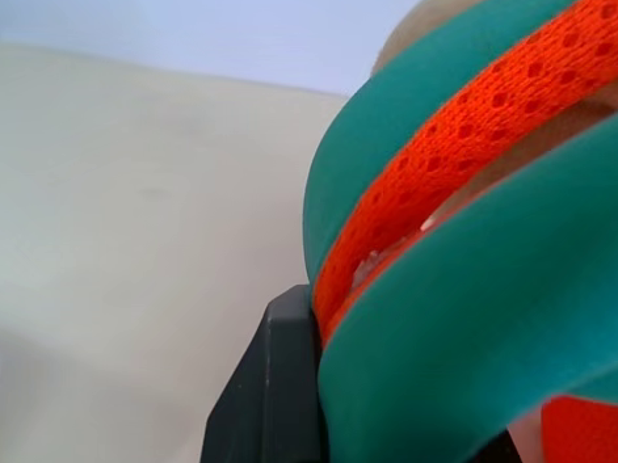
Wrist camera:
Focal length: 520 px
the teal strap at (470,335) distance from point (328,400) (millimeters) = 18
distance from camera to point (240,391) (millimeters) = 66
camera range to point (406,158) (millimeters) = 72
